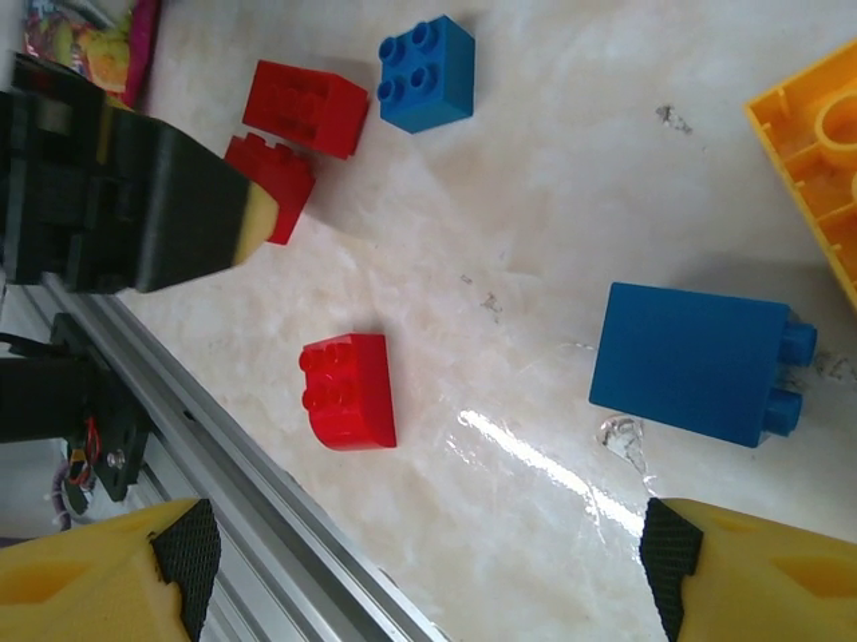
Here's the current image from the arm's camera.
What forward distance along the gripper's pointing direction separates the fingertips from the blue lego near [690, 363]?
3.5 cm
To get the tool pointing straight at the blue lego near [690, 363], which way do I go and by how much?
5.9 cm right and 1.3 cm up
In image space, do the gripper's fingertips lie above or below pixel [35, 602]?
Above
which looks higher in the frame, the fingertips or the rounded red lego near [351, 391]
The rounded red lego near [351, 391]
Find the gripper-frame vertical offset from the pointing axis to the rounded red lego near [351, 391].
4.2 cm down
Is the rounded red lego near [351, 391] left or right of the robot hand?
Left
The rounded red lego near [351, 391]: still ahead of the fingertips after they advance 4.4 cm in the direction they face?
Yes
